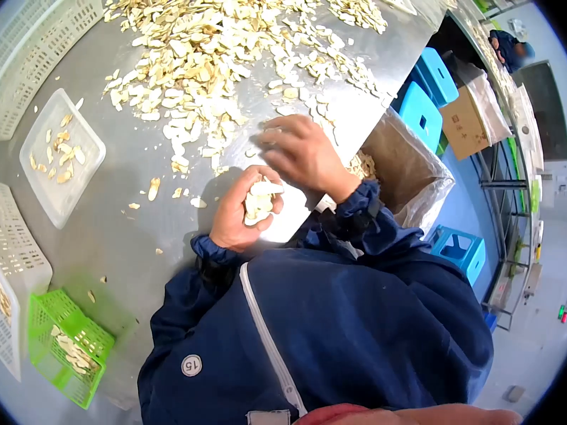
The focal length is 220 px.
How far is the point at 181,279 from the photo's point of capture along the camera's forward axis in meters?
0.30

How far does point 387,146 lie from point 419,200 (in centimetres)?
24.1

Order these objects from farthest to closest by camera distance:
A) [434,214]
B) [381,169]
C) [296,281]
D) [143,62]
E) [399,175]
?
[381,169] → [399,175] → [434,214] → [143,62] → [296,281]

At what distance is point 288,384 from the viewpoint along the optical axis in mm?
146

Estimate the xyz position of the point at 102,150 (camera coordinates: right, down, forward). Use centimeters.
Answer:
(-31.1, -10.5, 26.8)

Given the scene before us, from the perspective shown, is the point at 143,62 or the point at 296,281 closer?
the point at 296,281

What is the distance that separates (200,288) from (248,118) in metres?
0.30

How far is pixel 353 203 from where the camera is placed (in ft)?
1.09

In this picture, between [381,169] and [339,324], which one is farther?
[381,169]

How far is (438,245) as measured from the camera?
131.4 centimetres

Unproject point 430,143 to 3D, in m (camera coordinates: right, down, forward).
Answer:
(0.633, -0.285, 0.741)

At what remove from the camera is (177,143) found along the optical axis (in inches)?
13.03

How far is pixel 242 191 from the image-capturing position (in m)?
0.29

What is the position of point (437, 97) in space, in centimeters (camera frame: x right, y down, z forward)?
(84.0, -59.8, 83.1)

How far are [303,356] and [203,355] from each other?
12.4 cm

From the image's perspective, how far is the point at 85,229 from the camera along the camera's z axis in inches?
11.38

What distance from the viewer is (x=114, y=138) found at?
299mm

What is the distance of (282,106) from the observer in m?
0.38

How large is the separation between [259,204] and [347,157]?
22.2cm

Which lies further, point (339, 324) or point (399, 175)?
point (399, 175)

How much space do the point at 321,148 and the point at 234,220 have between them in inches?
6.67

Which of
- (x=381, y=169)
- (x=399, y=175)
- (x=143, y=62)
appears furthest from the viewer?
(x=381, y=169)

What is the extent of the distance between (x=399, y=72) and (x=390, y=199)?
0.59 metres
